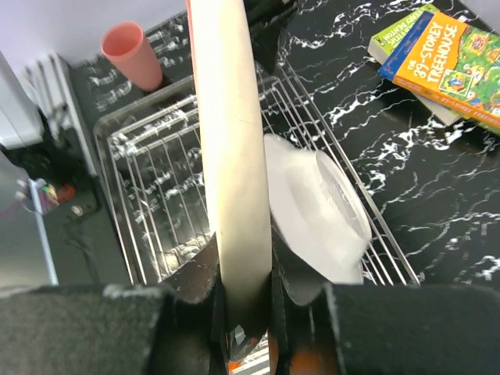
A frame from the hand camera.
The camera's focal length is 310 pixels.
The white plate at (x=316, y=205), as compared with the pink cup, is found further to the right in the image.
the depth move for the pink cup to reach the white plate at (x=316, y=205), relative to the camera, is closer
the on-screen vertical direction for getting the pink cup to the white plate at (x=316, y=205) is down
